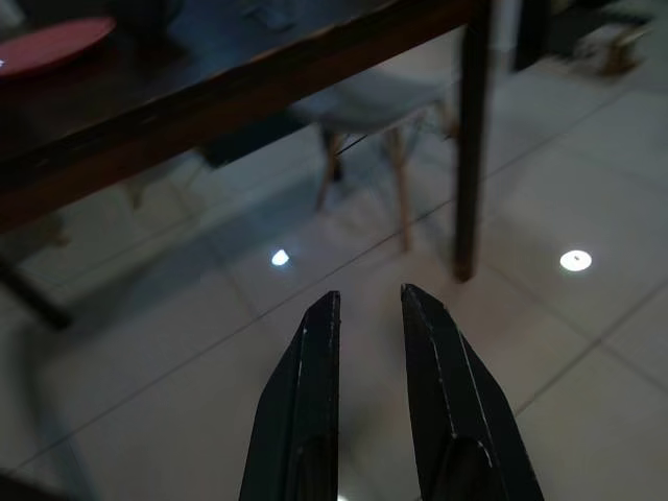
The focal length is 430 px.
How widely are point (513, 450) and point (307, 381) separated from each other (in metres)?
0.036

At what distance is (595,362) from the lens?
87.5 cm

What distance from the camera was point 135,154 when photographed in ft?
1.532

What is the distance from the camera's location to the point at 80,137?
424 millimetres

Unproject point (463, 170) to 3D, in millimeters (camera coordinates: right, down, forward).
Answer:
(254, -155, 860)

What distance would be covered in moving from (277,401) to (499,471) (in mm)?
38

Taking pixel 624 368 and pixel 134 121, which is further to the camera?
pixel 624 368

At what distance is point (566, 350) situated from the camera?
0.904 m

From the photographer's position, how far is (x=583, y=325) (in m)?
0.936

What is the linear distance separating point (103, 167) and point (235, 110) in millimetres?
159

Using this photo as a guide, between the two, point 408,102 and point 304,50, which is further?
point 408,102

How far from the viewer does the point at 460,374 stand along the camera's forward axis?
3.08 inches

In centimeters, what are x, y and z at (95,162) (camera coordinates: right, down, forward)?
(-25.9, -9.0, 44.7)

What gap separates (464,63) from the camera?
71.5 cm

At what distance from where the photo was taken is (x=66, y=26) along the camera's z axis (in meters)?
0.720

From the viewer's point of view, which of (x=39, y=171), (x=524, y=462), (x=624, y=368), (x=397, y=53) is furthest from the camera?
(x=624, y=368)

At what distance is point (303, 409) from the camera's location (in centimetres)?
7.1

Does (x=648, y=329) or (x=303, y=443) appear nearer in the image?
(x=303, y=443)

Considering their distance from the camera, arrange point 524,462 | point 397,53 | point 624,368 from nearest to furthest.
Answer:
point 524,462, point 397,53, point 624,368

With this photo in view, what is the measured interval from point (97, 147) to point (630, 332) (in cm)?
103.7

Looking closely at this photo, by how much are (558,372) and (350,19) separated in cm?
78.7

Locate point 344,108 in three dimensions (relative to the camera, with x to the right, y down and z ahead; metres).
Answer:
(0.014, -0.331, 1.011)

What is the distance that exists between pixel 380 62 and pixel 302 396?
0.582 metres
